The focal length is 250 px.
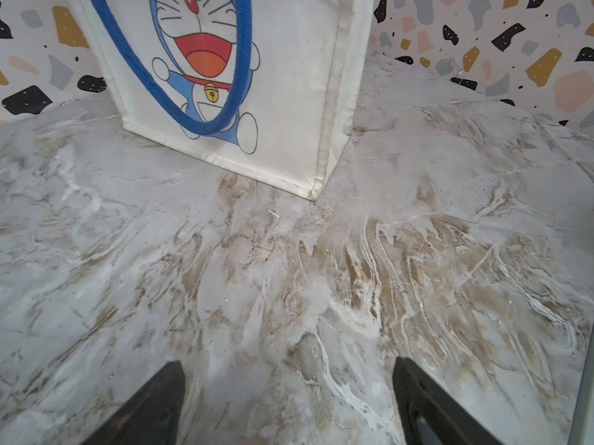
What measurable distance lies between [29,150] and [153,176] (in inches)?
7.34

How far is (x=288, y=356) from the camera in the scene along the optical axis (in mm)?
207

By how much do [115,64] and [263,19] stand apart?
0.673 feet

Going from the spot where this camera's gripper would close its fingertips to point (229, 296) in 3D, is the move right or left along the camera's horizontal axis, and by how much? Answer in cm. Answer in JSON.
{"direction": "left", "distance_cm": 6.3}

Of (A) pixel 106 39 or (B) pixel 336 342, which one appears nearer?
(B) pixel 336 342

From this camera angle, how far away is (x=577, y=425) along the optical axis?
0.630 ft

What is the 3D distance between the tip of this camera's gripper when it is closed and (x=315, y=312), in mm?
140

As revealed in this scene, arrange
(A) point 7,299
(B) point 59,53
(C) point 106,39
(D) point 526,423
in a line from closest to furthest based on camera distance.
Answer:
(D) point 526,423 → (A) point 7,299 → (C) point 106,39 → (B) point 59,53

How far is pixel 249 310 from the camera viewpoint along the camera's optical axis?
8.99 inches

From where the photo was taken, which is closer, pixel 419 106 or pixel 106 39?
pixel 106 39

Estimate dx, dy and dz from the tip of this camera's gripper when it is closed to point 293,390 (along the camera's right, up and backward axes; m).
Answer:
(-0.001, -0.070, -0.099)

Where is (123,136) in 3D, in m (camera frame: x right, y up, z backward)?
(-0.254, 0.117, -0.365)

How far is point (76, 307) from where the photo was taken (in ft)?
0.721

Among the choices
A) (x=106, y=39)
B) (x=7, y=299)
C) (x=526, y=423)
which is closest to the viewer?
(x=526, y=423)

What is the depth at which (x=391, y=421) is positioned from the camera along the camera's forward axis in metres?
0.185

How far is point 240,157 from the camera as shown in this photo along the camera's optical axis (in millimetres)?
319

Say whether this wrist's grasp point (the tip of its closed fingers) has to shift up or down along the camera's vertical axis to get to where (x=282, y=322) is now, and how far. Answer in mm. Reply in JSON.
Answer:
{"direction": "down", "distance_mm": 31}

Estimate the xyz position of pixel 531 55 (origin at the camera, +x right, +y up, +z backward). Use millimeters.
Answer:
(422, 281, -473)

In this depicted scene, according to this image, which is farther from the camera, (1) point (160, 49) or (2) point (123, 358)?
(1) point (160, 49)

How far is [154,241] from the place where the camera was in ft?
0.870

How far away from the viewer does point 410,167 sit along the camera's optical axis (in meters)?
0.359

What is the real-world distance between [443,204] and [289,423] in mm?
285

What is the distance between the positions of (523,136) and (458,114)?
101 mm

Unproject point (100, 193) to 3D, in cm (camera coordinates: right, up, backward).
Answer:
(-23.9, 3.2, -30.0)

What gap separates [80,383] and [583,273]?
0.487 m

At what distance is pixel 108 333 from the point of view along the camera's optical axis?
0.685 ft
